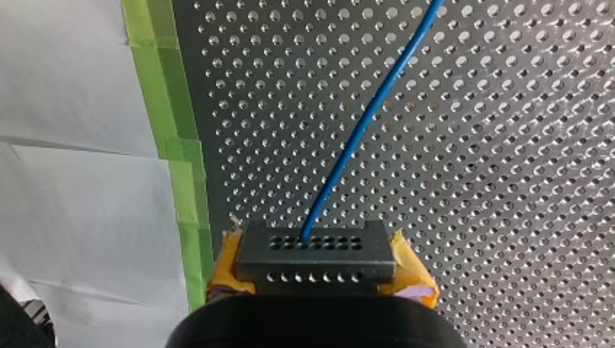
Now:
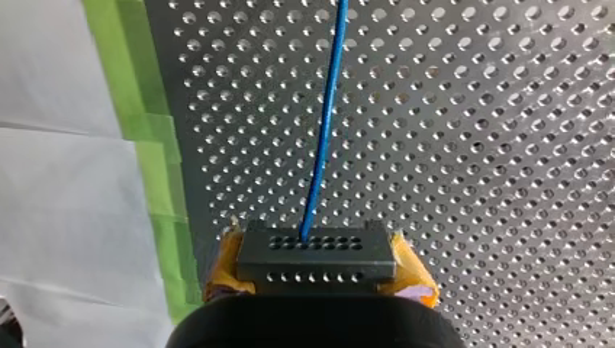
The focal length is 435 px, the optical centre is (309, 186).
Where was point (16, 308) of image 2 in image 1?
[50, 308]
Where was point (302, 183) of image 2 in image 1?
[306, 195]
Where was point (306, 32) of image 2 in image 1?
[311, 75]
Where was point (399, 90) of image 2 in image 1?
[385, 120]
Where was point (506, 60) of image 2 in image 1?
[470, 97]
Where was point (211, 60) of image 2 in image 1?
[233, 95]
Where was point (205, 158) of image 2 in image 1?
[227, 175]
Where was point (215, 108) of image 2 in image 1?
[236, 133]
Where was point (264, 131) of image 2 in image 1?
[276, 152]
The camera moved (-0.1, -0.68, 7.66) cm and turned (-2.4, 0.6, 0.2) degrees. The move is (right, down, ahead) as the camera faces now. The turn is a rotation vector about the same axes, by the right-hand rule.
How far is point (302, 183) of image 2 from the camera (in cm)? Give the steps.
Match in image 1: (306, 195)
Lens distortion: small
Without the rotation = (306, 195) rotated by (2.4, -0.6, -0.2) degrees = (301, 177)
Disparity in y = 177 - 183 = -6 px, too small to triangulate
Depth by eye ≈ 39.3 cm
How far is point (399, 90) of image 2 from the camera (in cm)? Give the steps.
Match in image 1: (385, 120)
Lens distortion: small
Without the rotation = (385, 120) rotated by (2.4, -0.6, -0.2) degrees = (381, 101)
Disparity in x = 381 - 399 = -18 px
Pixels from centre = 381 - 309 = 72 px
Depth = (focal length × move right - pixels from centre × move ahead) / disparity = (435 × (-0.1) - 72 × 7.66) / (-18) = (-43.5 - 551.52) / (-18) = -595.02 / (-18) = 33.1 cm
